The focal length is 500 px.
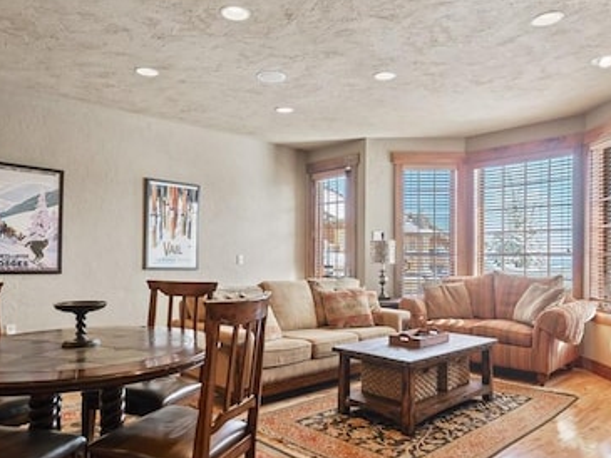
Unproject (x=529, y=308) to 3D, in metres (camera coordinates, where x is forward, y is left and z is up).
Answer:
(4.78, -2.18, -0.78)

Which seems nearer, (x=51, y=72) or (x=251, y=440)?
(x=251, y=440)

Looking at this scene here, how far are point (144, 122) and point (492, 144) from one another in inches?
153

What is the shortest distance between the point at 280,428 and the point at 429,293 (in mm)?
2745

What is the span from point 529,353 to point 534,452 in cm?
170

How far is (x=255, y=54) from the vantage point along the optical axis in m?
3.64

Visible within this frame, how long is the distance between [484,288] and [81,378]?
454 centimetres

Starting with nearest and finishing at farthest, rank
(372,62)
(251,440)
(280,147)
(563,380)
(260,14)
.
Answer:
(251,440) → (260,14) → (372,62) → (563,380) → (280,147)

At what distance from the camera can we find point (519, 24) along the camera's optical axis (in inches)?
123

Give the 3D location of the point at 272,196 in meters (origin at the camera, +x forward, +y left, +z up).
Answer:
(6.42, 0.42, 0.40)

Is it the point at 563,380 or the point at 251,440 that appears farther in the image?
the point at 563,380

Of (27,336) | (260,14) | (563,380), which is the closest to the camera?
(27,336)

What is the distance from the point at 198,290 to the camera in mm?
3051

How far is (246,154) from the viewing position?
616 cm

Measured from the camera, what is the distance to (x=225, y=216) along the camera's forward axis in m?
5.93

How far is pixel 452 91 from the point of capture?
440cm

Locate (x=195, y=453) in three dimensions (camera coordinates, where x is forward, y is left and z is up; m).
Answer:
(1.70, 0.38, -0.79)

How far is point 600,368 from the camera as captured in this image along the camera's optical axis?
461 cm

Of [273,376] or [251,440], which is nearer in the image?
[251,440]

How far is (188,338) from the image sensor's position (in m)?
2.47

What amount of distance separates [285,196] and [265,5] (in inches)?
147

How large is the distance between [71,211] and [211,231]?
1547mm

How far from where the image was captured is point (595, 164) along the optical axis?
4.95 metres
